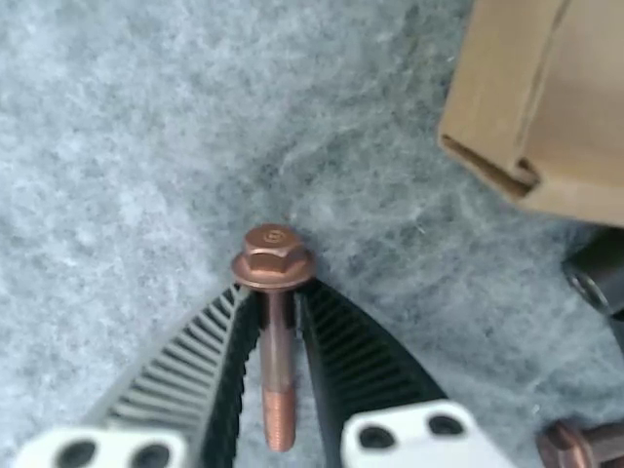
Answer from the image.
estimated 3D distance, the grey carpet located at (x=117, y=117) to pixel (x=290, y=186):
4.3cm
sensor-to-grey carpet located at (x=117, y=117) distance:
10.3cm
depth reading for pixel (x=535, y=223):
11.5cm
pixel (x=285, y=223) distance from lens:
11.5cm
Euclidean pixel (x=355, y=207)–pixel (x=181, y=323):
5.1cm
